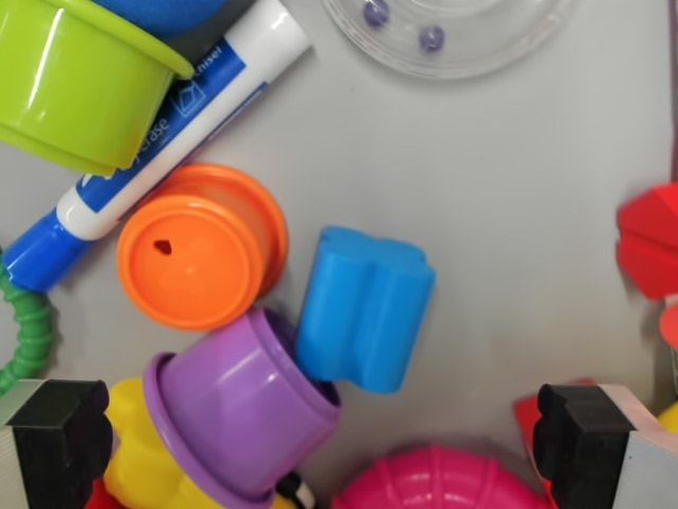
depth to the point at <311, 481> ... 0.215 m
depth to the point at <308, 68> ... 0.171 m
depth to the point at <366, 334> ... 0.161 m
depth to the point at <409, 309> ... 0.160 m
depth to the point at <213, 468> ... 0.152 m
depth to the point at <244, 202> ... 0.166 m
